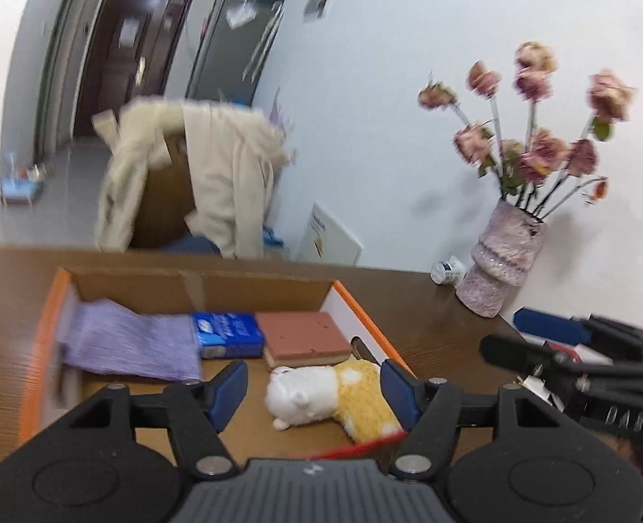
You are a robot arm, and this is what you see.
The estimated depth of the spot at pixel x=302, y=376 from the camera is 0.3 metres.
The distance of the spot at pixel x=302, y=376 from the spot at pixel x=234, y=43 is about 2.9 metres.
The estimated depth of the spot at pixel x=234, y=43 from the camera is 2.3 metres.
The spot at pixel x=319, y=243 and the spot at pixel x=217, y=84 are 1.9 metres apart.
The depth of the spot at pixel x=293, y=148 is 1.9 metres.
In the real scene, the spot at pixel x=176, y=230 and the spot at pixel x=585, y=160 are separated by 1.0 metres, point to point.
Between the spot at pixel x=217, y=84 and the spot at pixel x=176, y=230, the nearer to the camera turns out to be the spot at pixel x=176, y=230.
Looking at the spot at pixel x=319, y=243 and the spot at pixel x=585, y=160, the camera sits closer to the spot at pixel x=585, y=160.
